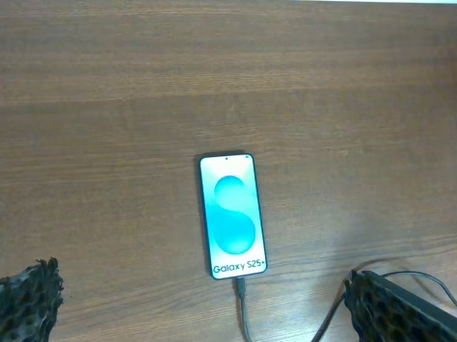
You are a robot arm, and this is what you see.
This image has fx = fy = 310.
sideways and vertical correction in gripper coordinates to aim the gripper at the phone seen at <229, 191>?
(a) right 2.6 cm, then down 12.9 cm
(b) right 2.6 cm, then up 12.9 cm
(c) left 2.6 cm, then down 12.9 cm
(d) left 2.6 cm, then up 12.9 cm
a

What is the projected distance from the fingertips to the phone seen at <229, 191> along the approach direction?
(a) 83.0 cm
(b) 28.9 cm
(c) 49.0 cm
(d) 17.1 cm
b

